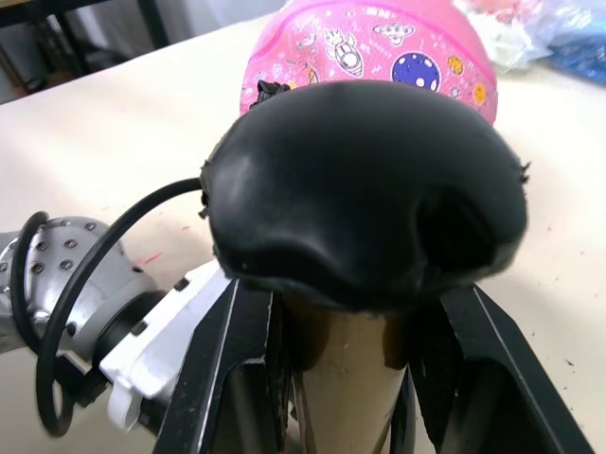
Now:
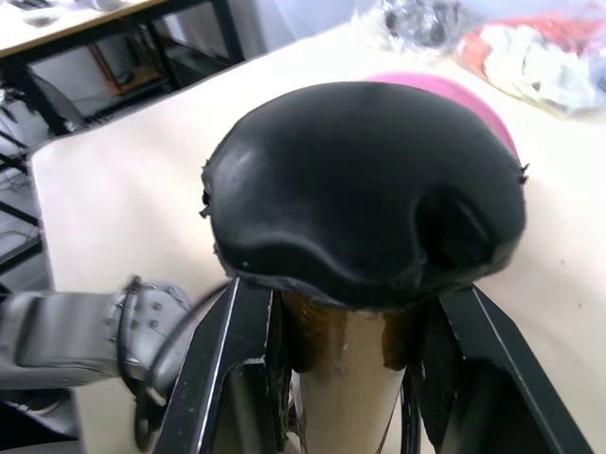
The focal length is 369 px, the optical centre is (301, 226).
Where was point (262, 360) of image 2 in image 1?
on the gripper
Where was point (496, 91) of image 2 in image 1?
hidden
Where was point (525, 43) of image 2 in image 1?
[460, 4]
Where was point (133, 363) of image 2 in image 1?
[41, 319]
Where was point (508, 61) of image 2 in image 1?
hidden
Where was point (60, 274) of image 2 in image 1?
out of view
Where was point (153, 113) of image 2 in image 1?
[69, 91]
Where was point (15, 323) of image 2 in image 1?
out of view
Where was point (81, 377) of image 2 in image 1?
out of view
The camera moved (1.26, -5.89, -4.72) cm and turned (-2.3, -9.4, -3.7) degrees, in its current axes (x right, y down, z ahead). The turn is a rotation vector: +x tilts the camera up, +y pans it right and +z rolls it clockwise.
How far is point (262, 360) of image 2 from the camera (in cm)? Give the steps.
Same point in image 1: it moves with the camera, so can't triangulate
Estimated depth ≈ 5.8 cm
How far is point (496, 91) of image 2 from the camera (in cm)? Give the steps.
Same point in image 1: hidden, so can't triangulate
Estimated depth ≈ 51.8 cm
